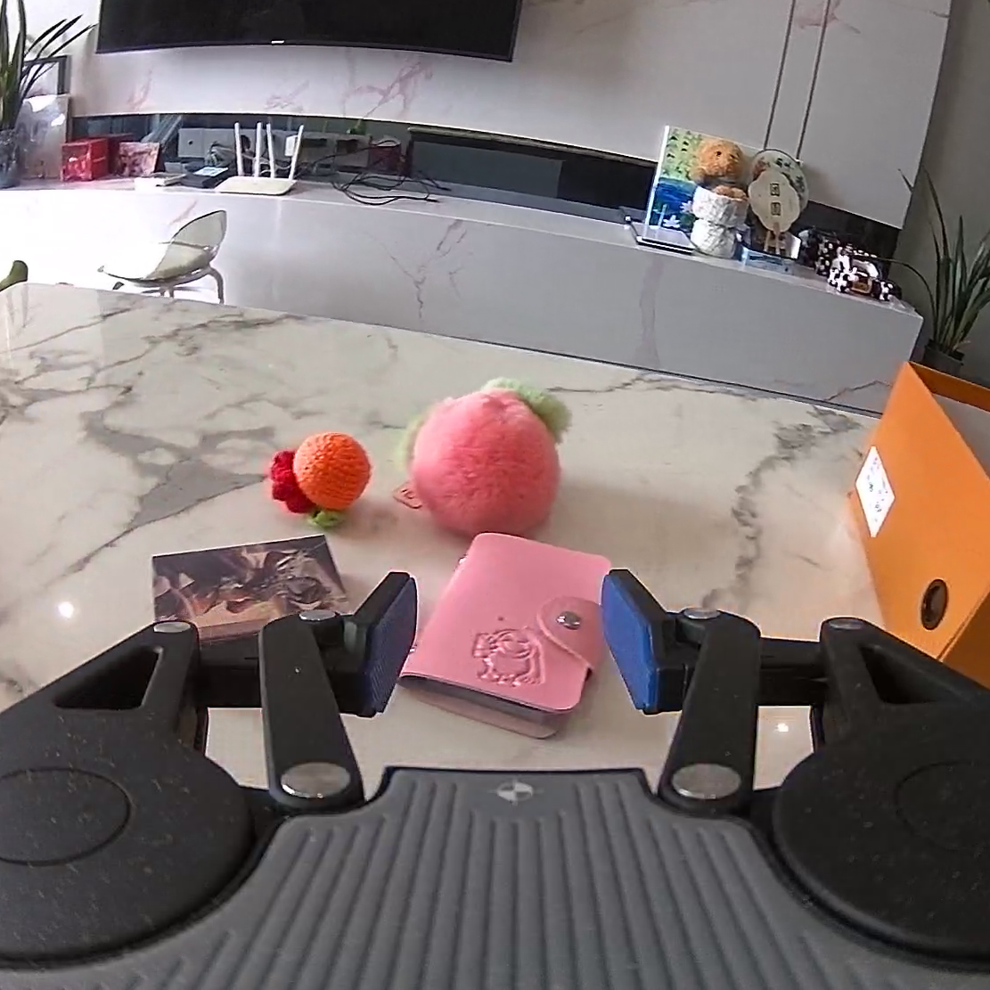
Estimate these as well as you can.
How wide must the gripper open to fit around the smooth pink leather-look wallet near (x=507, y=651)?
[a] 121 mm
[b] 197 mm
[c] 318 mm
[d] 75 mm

d

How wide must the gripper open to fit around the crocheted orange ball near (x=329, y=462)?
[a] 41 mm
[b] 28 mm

a

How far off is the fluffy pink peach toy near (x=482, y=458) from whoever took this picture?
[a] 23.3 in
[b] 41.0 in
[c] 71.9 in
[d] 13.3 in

d

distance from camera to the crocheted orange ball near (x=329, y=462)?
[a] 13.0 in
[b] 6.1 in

a

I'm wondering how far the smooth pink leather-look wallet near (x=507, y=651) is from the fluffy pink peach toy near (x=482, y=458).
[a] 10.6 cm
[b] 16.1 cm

a

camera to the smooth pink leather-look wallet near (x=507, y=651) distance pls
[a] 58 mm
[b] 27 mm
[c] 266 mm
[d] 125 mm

c

